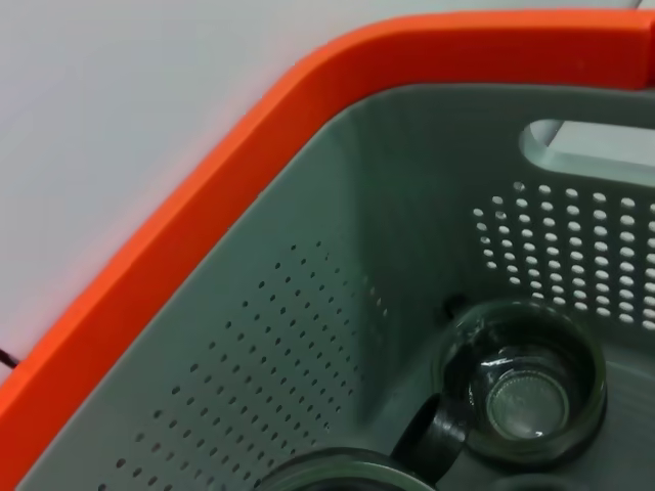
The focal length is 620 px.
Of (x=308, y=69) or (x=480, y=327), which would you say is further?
(x=480, y=327)

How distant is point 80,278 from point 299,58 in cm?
11.2

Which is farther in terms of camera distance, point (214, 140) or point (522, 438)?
point (522, 438)

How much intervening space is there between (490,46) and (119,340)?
0.15 metres

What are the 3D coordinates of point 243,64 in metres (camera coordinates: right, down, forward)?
(-0.027, -0.065, 0.219)

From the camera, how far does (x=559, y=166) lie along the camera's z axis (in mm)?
233

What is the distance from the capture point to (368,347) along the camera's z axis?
31.3 centimetres

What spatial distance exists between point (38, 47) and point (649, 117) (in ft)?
0.58

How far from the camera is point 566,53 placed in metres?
0.19

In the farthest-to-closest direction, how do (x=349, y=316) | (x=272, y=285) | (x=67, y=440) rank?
(x=349, y=316) > (x=272, y=285) > (x=67, y=440)

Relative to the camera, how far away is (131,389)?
21.4 centimetres

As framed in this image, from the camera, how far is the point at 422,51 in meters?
0.22

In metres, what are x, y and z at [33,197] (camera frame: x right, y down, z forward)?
(-0.082, -0.015, 0.180)

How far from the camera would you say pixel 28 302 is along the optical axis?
7.44 inches

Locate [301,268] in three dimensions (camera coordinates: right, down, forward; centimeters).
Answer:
(-0.8, 0.8, 25.7)

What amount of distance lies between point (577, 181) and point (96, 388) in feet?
0.60

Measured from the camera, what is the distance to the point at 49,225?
0.19 m

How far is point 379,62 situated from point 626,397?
0.20m

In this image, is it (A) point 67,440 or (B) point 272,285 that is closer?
(A) point 67,440

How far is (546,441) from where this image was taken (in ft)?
0.84

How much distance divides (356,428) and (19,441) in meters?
0.18

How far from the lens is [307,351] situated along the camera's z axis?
10.98 inches

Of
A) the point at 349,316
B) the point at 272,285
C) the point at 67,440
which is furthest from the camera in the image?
the point at 349,316
